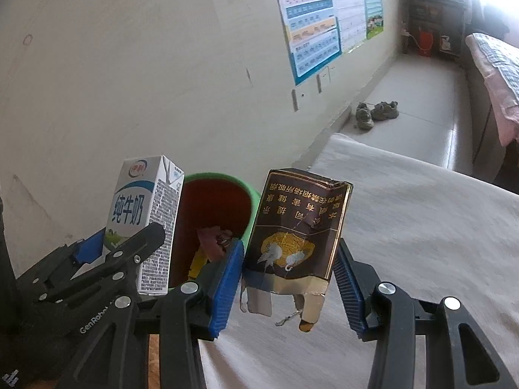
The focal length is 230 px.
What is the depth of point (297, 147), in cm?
92.8
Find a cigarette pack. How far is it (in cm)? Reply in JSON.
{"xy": [297, 228], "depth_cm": 11.1}
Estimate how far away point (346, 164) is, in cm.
40.0
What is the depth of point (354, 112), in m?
1.27
